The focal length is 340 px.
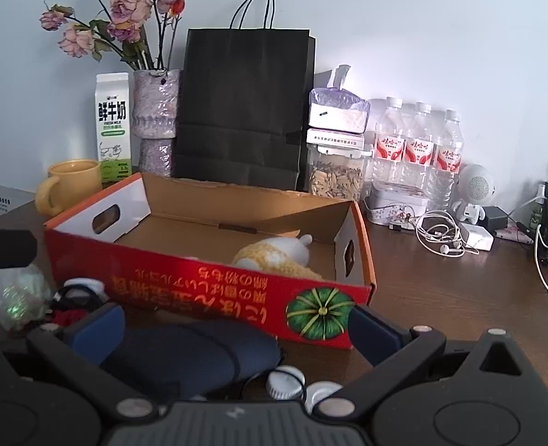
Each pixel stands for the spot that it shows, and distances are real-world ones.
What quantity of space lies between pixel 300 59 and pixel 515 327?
0.530 m

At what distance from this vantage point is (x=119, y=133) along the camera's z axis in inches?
25.47

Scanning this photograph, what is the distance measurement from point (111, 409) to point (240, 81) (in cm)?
63.6

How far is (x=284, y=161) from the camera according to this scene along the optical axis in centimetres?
63.2

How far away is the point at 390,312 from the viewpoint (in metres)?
0.359

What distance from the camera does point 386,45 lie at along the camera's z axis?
1.996ft

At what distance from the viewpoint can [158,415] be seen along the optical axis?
0.052m

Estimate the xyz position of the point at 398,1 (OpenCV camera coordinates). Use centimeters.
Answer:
(26.8, -44.7, 56.5)

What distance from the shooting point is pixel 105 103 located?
2.008ft

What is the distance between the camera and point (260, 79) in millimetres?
600

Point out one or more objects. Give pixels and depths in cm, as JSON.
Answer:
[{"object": "dark blue pouch", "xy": [190, 356], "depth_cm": 18.8}, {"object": "shiny plastic wad", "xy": [16, 296], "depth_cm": 23.0}]

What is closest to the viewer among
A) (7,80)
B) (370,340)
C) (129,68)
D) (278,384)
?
(370,340)

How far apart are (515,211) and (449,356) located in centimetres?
76.0

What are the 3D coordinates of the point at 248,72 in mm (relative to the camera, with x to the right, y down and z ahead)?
(-44, -282, 602)

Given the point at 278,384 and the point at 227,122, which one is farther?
the point at 227,122

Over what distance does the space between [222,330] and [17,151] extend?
1165 millimetres

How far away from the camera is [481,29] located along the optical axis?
540 millimetres

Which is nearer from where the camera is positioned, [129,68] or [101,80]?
[101,80]
